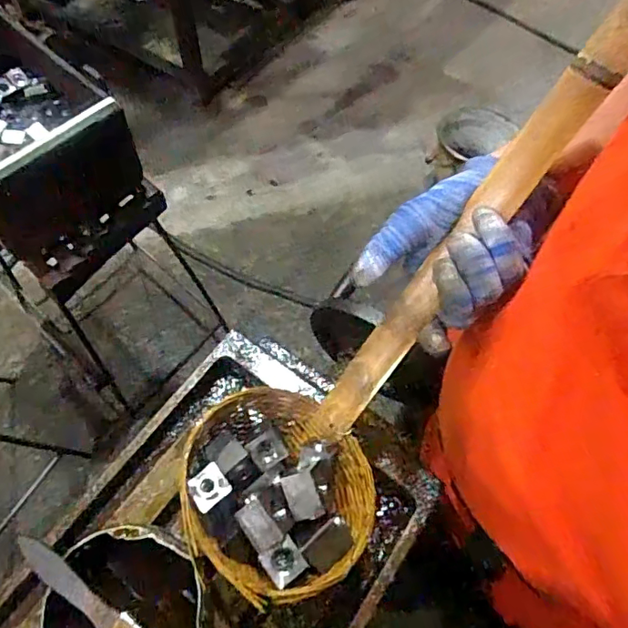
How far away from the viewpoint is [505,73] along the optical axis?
203.9 centimetres

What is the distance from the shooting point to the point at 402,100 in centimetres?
197.7

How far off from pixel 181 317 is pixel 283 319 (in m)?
0.304

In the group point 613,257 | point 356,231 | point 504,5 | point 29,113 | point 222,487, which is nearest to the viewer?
point 613,257

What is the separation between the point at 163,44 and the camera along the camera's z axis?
6.570 ft

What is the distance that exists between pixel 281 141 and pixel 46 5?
1.220m

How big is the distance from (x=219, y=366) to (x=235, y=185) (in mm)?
1310

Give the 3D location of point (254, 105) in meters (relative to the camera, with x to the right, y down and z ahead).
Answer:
(-0.226, -0.782, 1.840)

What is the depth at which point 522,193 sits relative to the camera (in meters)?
0.332

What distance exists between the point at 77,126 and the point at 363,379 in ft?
1.738

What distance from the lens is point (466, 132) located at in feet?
5.303

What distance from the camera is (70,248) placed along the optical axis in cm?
78.0

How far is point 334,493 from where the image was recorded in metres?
0.408

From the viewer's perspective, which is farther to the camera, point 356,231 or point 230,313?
point 356,231

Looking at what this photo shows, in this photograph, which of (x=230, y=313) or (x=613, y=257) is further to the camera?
(x=230, y=313)

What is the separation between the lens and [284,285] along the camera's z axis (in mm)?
1538

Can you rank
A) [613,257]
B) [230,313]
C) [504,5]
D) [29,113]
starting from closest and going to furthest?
[613,257], [29,113], [230,313], [504,5]

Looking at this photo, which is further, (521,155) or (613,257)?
(521,155)

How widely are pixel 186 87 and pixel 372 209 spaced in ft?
2.935

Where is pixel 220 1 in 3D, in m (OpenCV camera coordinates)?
(-0.402, -1.342, 2.068)

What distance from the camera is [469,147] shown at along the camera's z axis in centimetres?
162.2

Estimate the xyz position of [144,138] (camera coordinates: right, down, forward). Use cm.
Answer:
(-58.9, -60.8, 168.3)

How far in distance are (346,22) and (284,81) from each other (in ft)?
1.731
